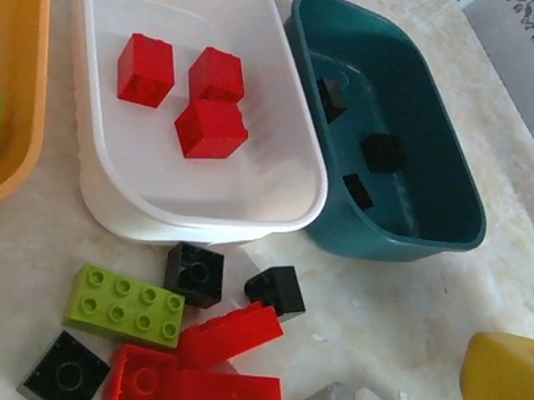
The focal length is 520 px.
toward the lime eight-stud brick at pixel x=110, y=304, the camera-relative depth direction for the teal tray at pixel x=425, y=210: closer
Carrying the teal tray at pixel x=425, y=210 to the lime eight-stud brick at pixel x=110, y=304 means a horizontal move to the left in the frame.
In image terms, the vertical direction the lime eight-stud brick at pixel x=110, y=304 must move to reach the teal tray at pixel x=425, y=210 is up.
